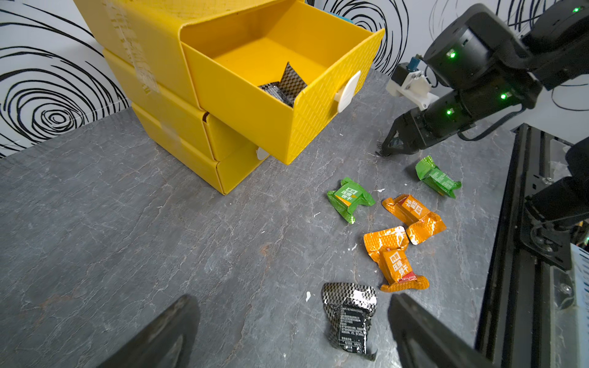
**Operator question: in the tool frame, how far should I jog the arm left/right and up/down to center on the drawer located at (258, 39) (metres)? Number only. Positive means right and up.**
(-0.051, 0.134)

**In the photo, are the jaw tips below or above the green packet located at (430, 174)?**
Below.

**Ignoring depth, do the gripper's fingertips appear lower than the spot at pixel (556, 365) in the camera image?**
No.

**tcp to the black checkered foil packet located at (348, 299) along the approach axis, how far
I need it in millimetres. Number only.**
109

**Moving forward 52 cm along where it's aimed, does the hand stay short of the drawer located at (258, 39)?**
No.

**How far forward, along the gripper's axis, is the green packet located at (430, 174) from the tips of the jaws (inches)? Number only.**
11.7

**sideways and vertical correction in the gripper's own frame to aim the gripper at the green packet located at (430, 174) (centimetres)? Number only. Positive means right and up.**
(26.4, -7.1)

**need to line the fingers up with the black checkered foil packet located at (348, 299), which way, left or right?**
right

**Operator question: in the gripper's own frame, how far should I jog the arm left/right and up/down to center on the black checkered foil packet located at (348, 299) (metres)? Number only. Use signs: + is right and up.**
(0.071, -0.150)

